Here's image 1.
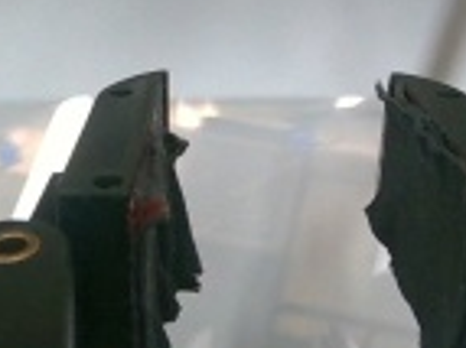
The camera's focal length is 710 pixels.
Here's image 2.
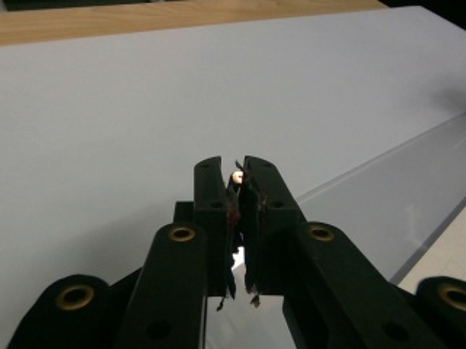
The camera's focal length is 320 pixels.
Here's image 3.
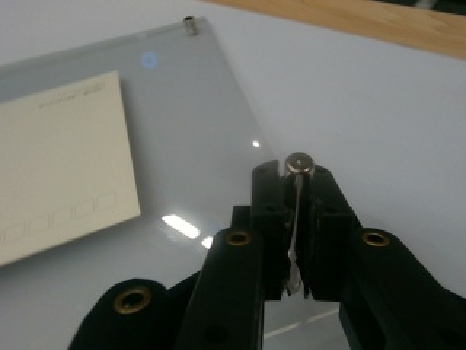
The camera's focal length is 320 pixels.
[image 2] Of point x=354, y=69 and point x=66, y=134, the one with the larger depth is point x=354, y=69.
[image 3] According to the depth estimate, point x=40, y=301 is 5.8 inches from the camera.
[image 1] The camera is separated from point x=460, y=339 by 3.2 inches.
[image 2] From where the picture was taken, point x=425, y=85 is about 13.3 inches away.
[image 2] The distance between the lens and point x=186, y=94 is 8.7 inches.
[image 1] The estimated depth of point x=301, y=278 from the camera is 6.0 inches.
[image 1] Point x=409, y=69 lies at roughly 7.1 inches from the camera.
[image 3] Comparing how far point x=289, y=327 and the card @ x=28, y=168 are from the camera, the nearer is point x=289, y=327.
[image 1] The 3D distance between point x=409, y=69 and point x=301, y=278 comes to 2.5 inches.
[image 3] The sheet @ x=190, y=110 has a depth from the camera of 8.2 inches.
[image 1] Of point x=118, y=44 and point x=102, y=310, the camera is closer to point x=102, y=310.
